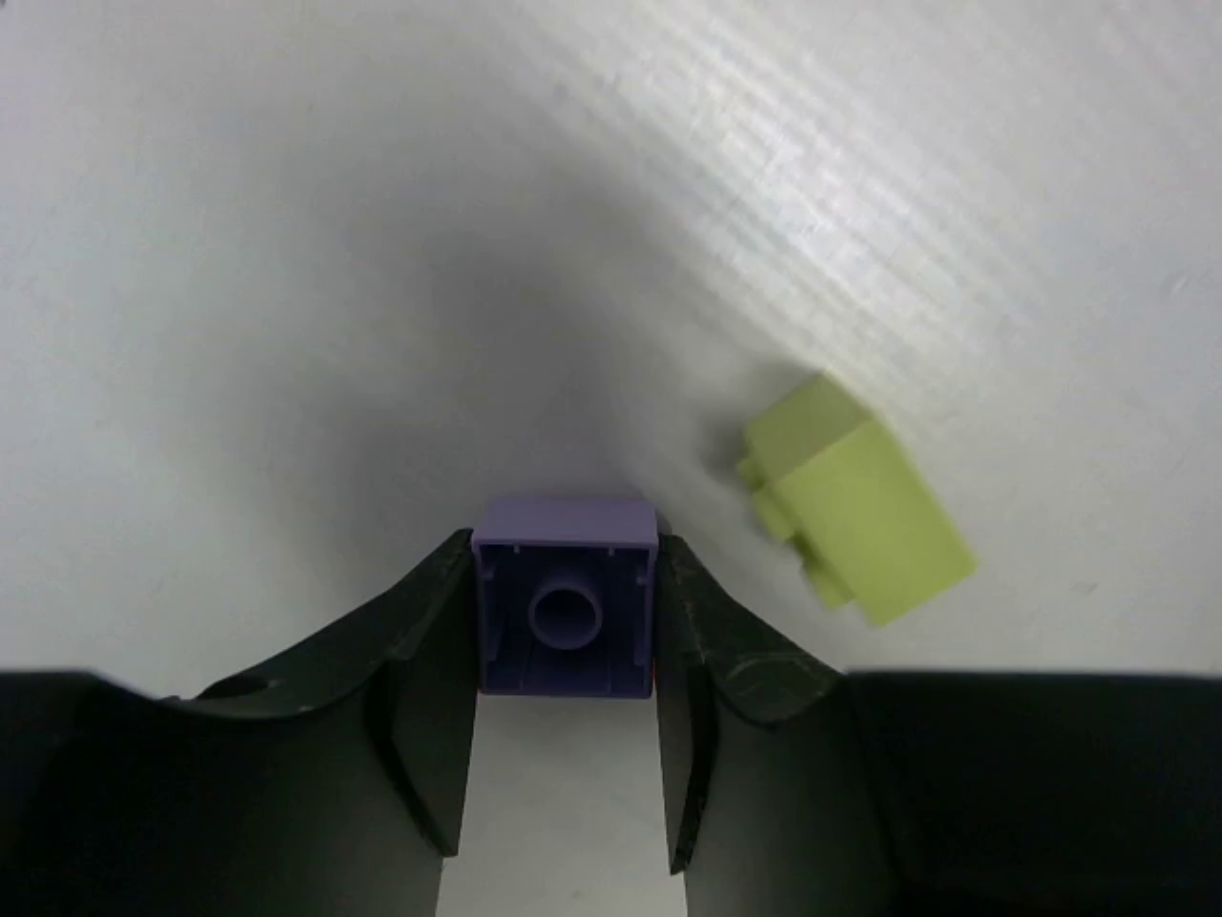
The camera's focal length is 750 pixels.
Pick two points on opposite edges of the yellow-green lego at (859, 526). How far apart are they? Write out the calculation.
Real size: about 4.2 cm
Edge pixels: (777, 404), (914, 607)
Apparent size = sqrt((914 - 777)^2 + (607 - 404)^2) = 245 px
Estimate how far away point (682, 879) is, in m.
0.091
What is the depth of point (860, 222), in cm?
13.2
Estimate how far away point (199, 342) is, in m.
0.142
